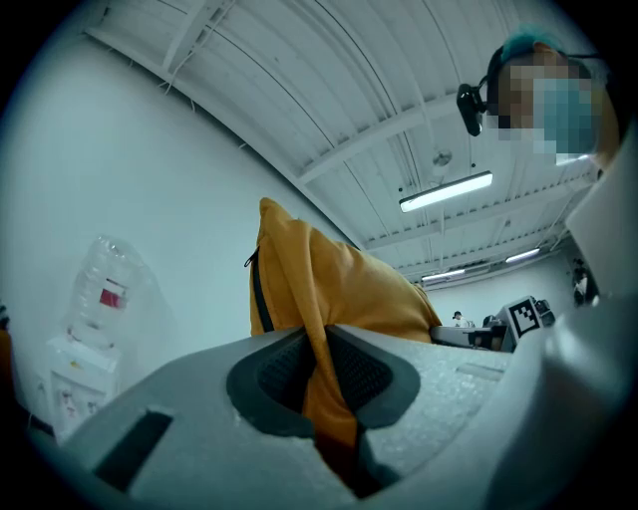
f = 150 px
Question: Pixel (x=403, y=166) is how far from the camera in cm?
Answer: 155.9 cm

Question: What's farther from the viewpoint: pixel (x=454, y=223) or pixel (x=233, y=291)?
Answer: pixel (x=454, y=223)

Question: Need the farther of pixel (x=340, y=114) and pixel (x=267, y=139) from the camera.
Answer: pixel (x=267, y=139)

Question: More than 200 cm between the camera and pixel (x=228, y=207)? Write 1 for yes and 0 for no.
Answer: 0

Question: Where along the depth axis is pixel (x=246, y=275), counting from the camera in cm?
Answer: 112.8 cm

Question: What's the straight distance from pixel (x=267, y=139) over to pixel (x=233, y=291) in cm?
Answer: 157.0 cm

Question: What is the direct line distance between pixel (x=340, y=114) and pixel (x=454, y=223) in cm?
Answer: 245.4 cm

